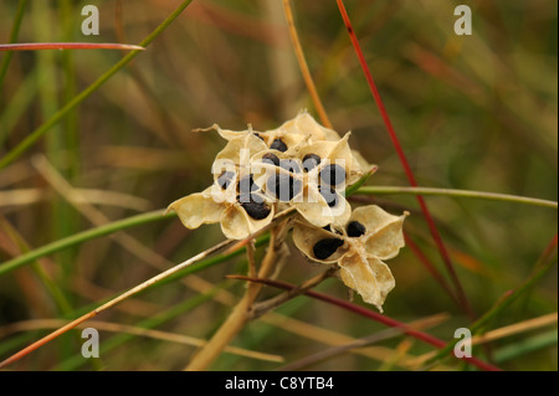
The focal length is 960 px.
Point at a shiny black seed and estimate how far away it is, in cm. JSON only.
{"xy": [283, 186], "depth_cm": 8.4}
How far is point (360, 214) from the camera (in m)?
0.092
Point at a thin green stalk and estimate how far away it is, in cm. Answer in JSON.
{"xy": [498, 308], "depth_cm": 10.3}
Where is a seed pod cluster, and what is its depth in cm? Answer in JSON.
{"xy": [304, 189], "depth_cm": 8.5}
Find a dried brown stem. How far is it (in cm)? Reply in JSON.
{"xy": [237, 310], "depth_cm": 9.5}
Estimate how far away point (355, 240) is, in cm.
8.9
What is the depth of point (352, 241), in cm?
8.8
